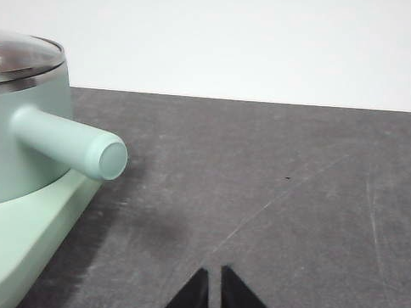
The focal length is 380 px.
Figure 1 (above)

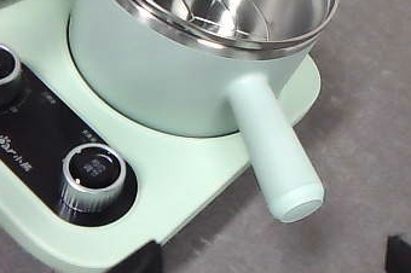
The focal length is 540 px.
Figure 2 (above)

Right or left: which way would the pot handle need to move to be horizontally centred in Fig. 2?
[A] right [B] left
[B]

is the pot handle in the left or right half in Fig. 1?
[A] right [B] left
[B]

